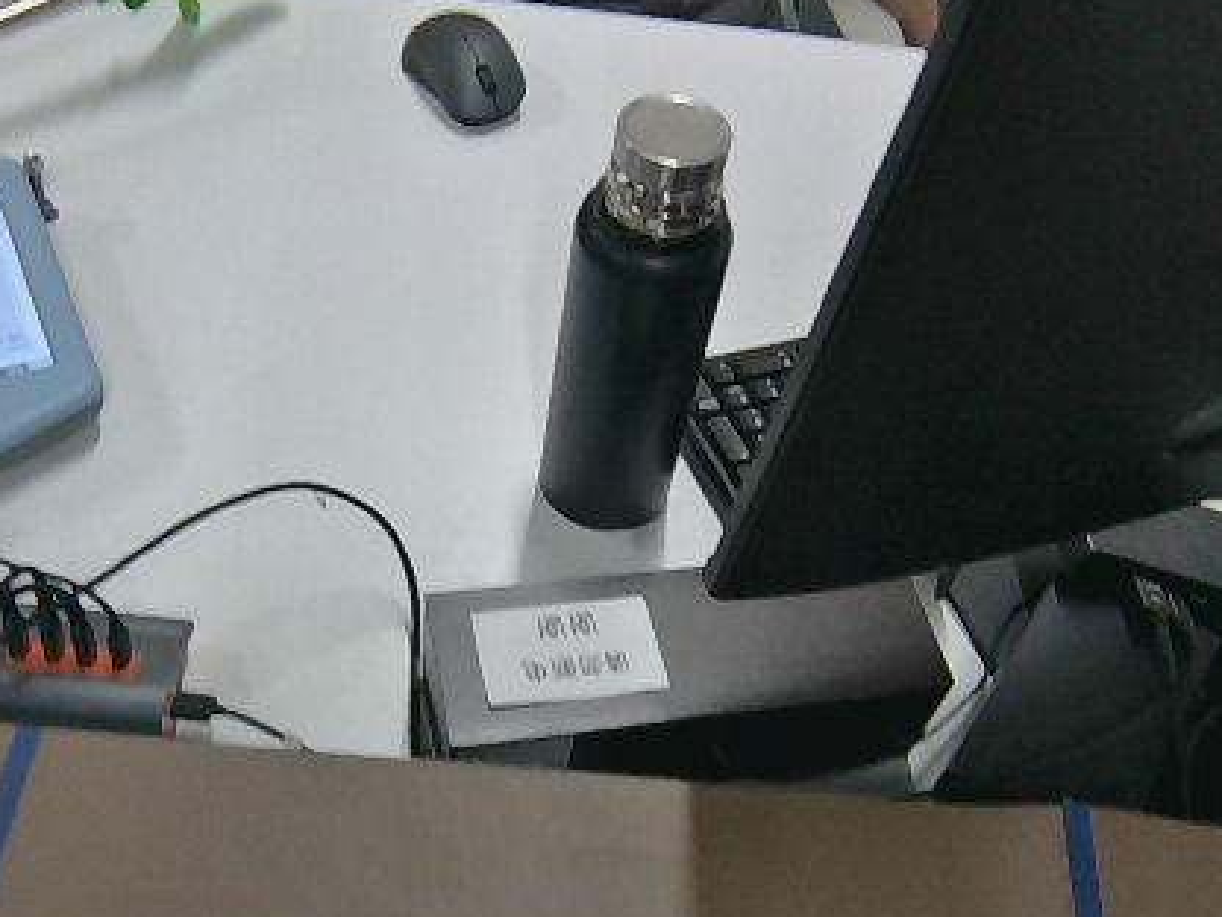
Direction check: does moving the monitor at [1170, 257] to the black bottle mean going left or right in the image?
left
Given a maximum jaw aperture of 5 centimetres, is the black bottle narrow enough to be grasped between the jaws? Return a boolean.
false
